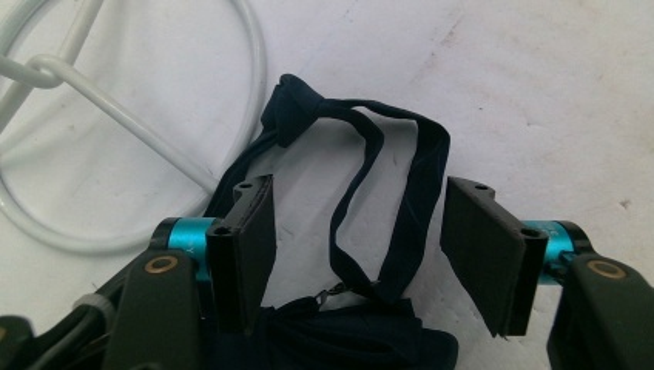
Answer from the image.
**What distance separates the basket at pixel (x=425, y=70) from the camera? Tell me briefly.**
I can't see the basket here.

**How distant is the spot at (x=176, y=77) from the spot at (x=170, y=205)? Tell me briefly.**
Around 55 mm, point to point.

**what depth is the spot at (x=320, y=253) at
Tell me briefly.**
The camera is 123 mm from the spot at (x=320, y=253).

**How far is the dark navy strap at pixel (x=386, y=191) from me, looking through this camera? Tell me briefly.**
That's 121 mm.

